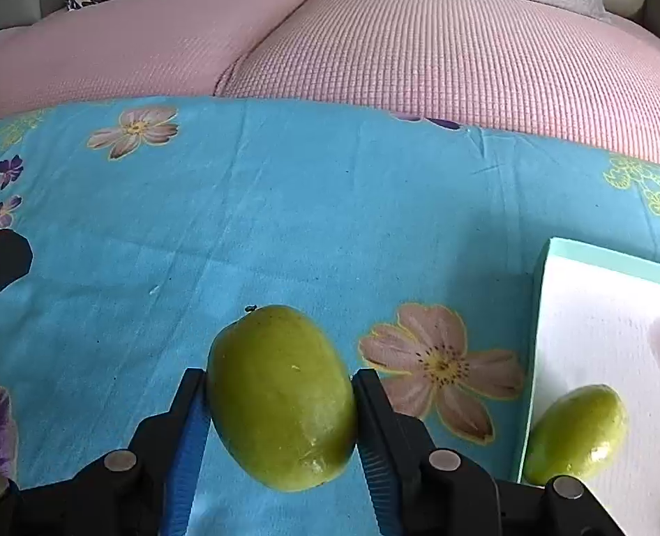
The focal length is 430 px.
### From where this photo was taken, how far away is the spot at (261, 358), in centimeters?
roughly 9.8 centimeters

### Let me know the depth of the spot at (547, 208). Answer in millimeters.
roughly 265 millimeters

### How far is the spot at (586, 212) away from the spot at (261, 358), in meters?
roughly 0.263 meters

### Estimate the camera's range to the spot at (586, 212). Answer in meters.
roughly 0.261 meters

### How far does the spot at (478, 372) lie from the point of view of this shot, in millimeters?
roughly 202 millimeters

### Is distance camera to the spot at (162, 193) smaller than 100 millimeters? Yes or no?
no

